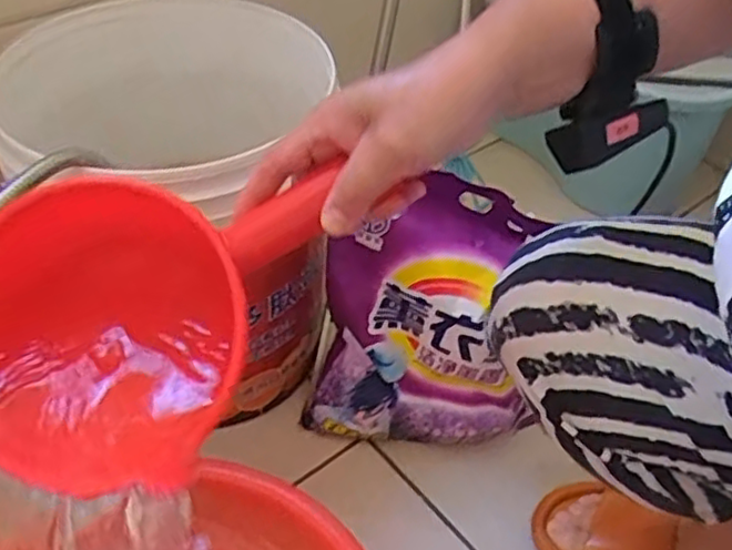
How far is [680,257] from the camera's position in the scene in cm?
45.4

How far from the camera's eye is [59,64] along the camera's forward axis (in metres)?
0.726

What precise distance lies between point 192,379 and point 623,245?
10.81 inches

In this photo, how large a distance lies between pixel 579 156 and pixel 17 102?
1.764ft

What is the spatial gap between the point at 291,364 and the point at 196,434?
1.335ft

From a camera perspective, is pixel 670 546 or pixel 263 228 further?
pixel 670 546

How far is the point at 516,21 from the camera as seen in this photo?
39.2cm

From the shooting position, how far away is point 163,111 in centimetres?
80.9

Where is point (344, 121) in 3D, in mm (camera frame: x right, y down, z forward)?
(-11, -81, 391)

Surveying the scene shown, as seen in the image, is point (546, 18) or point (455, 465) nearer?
point (546, 18)

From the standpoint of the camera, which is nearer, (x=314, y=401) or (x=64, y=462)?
(x=64, y=462)

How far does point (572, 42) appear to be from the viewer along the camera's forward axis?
39.5 cm

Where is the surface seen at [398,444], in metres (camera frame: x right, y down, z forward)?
(0.036, 0.188, 0.824)

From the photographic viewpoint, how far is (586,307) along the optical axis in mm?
447

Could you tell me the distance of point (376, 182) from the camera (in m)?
0.388

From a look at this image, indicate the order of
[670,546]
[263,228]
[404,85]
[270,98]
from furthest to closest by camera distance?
[270,98] > [670,546] > [263,228] > [404,85]

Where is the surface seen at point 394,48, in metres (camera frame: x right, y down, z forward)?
(0.036, -0.291, 0.952)

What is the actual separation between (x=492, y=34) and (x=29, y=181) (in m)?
0.332

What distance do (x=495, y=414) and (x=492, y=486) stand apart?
8.6 cm

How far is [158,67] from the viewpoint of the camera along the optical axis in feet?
2.582

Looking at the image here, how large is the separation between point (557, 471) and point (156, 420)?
517mm

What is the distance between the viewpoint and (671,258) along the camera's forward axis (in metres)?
0.455

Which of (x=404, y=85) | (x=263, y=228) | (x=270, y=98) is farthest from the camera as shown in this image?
(x=270, y=98)
